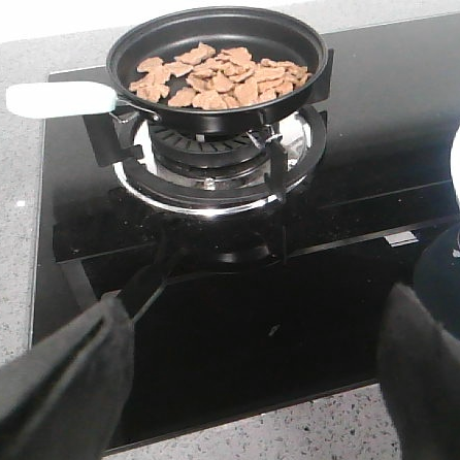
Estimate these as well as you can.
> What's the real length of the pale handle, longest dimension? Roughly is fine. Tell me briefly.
Estimated 0.06 m.
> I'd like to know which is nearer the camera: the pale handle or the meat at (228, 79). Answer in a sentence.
I'd say the pale handle.
